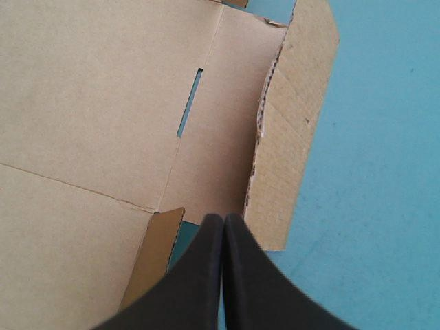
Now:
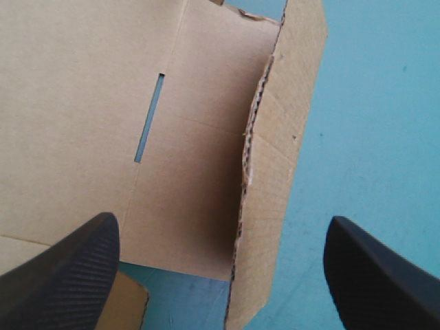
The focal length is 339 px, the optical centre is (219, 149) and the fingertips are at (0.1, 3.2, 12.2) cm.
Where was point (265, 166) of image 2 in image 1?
[277, 132]
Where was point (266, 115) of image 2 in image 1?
[277, 89]
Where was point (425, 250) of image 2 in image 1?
[430, 233]
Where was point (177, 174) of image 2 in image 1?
[210, 148]
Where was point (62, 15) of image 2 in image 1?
[126, 22]
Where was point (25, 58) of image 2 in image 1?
[98, 53]
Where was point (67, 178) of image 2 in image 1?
[125, 146]
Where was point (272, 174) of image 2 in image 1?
[284, 142]
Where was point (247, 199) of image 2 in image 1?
[260, 149]
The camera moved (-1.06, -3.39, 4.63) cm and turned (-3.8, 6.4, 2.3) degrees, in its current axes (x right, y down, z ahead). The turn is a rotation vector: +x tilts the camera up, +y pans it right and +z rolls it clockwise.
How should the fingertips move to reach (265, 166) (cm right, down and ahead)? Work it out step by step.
Match in image 1: (277, 132)
Lens distortion: small
With the camera's turn undone = (277, 132) rotated by (3.8, -6.4, -2.3) degrees = (238, 108)
Shift in y = 108 - 166 = -58 px
Pixels from centre = 108 - 149 = -41 px
Depth = (focal length * move down - pixels from centre * move ahead) / shift = (339 * (-3.39) - (-41) * 4.63) / (-58) = (-1149.21 - (-189.83)) / (-58) = -959.38 / (-58) = 16.5 cm
Right of the camera = (x - centre x) * depth / focal length = (265 - 219) * 16.5 / 339 = 2.2 cm
Down from the camera = (y - centre y) * depth / focal length = (166 - 149) * 16.5 / 339 = 0.8 cm
Offset = (right, down, depth) - fingertips = (2.2, 0.8, 16.5) - (0.1, 3.2, 12.2) = (2.1, -2.4, 4.3) cm
Would the fingertips close on that exact spot? no
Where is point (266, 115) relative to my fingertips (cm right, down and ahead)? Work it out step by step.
Match in image 1: (277, 89)
Lens distortion: small
With the camera's turn undone = (277, 89) rotated by (3.8, -6.4, -2.3) degrees = (236, 65)
Shift in y = 65 - 115 = -50 px
Pixels from centre = 65 - 149 = -84 px
Depth = (focal length * move down - pixels from centre * move ahead) / shift = (339 * (-3.39) - (-84) * 4.63) / (-50) = (-1149.21 - (-388.92)) / (-50) = -760.29 / (-50) = 15.2 cm
Right of the camera = (x - centre x) * depth / focal length = (266 - 219) * 15.2 / 339 = 2.1 cm
Down from the camera = (y - centre y) * depth / focal length = (115 - 149) * 15.2 / 339 = -1.5 cm
Offset = (right, down, depth) - fingertips = (2.1, -1.5, 15.2) - (0.1, 3.2, 12.2) = (2.0, -4.7, 3.0) cm
Would the fingertips close on that exact spot? no
